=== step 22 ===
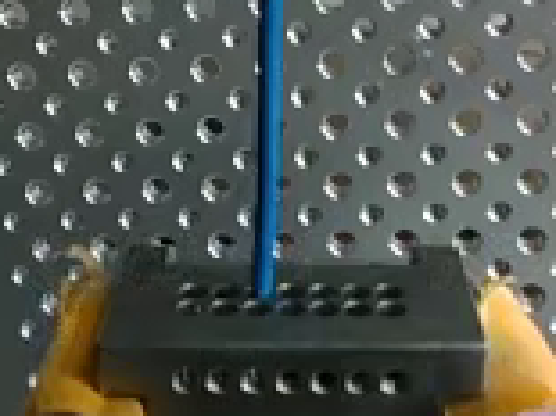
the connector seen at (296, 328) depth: 11.6 cm
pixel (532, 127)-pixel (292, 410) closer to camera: Pixel (292, 410)
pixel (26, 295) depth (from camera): 37.0 cm
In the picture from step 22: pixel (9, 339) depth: 37.8 cm
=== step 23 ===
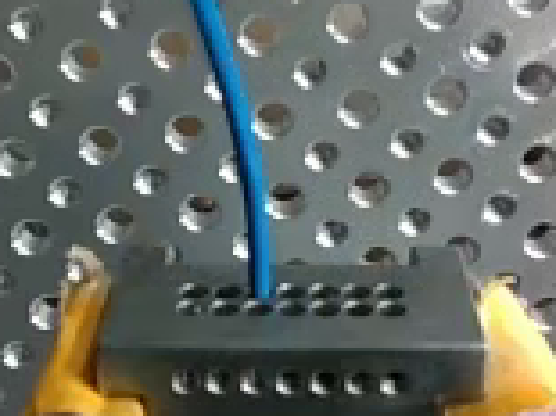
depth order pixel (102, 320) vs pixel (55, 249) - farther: Pixel (55, 249)
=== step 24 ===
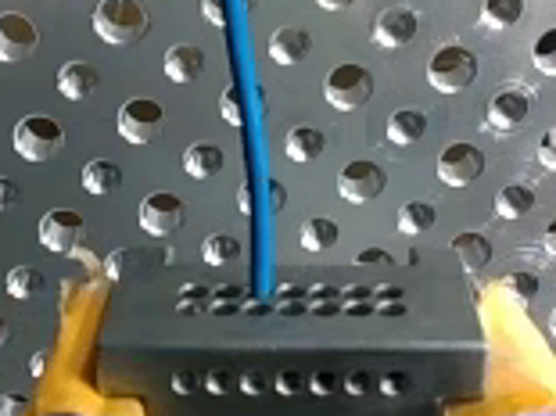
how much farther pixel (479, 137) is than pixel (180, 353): 9.4 cm
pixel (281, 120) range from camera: 20.6 cm
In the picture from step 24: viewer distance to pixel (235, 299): 12.3 cm
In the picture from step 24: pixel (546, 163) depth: 21.6 cm
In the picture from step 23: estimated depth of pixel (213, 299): 12.3 cm
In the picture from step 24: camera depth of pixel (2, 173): 20.8 cm
